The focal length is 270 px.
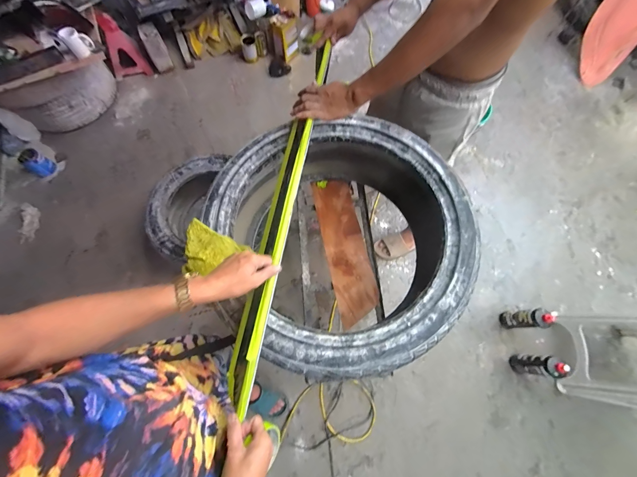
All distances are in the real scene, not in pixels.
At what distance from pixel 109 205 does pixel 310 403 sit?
5.191 ft

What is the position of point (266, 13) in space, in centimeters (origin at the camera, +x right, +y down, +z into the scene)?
(-37.1, -160.5, 194.6)

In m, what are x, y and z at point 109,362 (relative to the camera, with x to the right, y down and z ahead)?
(-0.322, 0.191, 0.421)

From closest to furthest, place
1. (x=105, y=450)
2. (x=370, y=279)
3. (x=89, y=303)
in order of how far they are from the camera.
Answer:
(x=105, y=450)
(x=89, y=303)
(x=370, y=279)

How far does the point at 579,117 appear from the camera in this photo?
1.81 metres

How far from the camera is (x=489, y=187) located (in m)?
1.69

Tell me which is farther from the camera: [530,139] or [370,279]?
[530,139]

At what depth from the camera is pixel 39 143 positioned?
1761mm

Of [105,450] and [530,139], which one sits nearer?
[105,450]

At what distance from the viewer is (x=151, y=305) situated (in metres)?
0.39

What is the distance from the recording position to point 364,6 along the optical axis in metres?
0.80

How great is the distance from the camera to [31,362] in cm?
31.6

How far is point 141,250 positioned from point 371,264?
1.32 m

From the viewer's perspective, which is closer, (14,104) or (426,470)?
(426,470)

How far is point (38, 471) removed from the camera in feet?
0.66

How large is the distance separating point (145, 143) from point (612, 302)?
2.86 metres

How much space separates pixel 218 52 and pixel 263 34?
1.302ft

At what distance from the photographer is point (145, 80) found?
1998mm

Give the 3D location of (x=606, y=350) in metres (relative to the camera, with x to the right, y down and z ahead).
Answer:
(1.405, 0.549, 1.335)

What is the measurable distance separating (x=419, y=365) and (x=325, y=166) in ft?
3.46

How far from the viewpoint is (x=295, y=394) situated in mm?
1258

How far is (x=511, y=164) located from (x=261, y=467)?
2089 millimetres

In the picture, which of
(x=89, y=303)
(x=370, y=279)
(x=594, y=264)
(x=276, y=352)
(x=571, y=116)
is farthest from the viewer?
(x=571, y=116)
